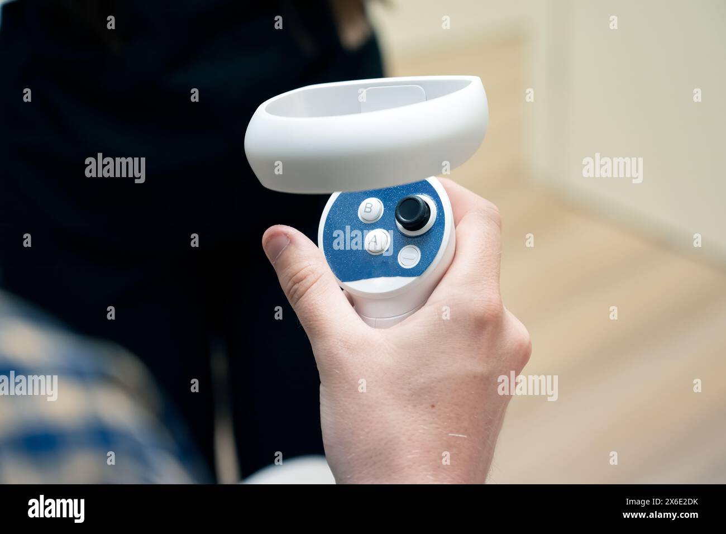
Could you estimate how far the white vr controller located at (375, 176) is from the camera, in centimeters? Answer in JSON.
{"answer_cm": 39.6}
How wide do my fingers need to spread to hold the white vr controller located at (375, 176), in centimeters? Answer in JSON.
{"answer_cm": 9.3}
